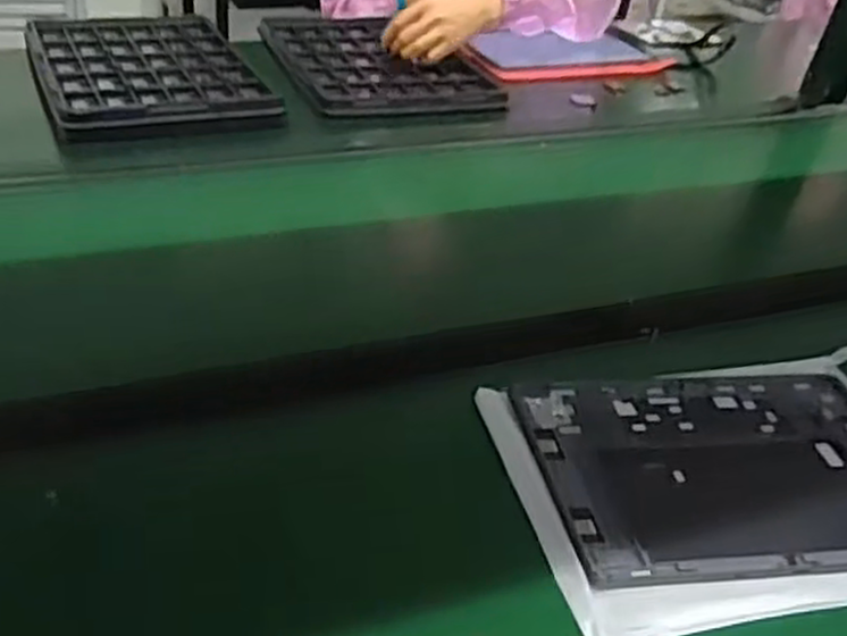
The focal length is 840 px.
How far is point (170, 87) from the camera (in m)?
0.931
